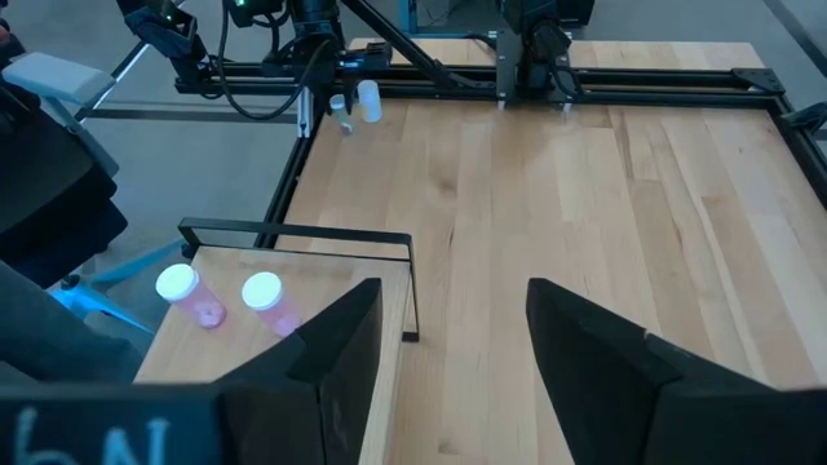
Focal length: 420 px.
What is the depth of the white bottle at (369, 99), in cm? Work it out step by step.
Real span ≈ 6.8 cm
Opposite edges: (366, 80), (373, 122)
Span in pixels = √((373 − 366)² + (122 − 80)²) = 43 px
Distance from the camera = focal length × real span / span in pixels = 420 × 6.8 / 43 = 66.4 cm
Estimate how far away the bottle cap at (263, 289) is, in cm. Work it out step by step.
Real span ≈ 2.7 cm
Opposite edges: (244, 302), (279, 280)
Span in pixels = √((279 − 244)² + (302 − 280)²) = 41 px
Distance from the camera = focal length × real span / span in pixels = 420 × 2.7 / 41 = 27.7 cm
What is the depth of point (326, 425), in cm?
6.5
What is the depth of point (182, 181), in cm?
179.7
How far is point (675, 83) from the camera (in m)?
0.697
